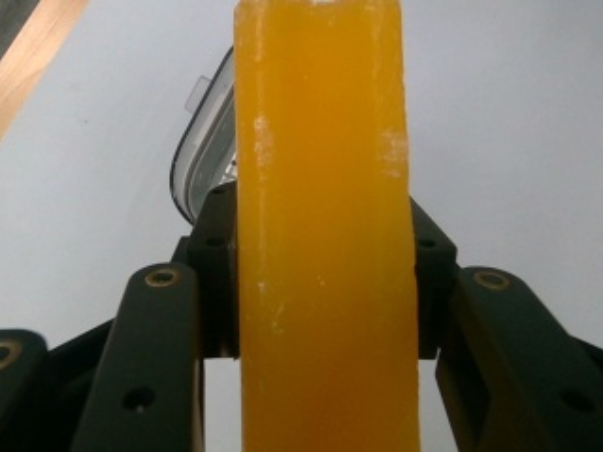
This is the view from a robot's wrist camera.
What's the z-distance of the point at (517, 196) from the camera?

Its depth is about 251 millimetres.

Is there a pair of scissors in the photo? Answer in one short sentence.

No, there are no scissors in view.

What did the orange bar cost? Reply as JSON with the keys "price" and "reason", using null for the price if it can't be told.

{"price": null, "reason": "The photo doesn't show what the orange bar cost."}

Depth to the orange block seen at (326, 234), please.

76 millimetres, roughly.

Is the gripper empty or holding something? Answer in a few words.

Holding something

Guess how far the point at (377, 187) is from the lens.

It's 78 millimetres away.

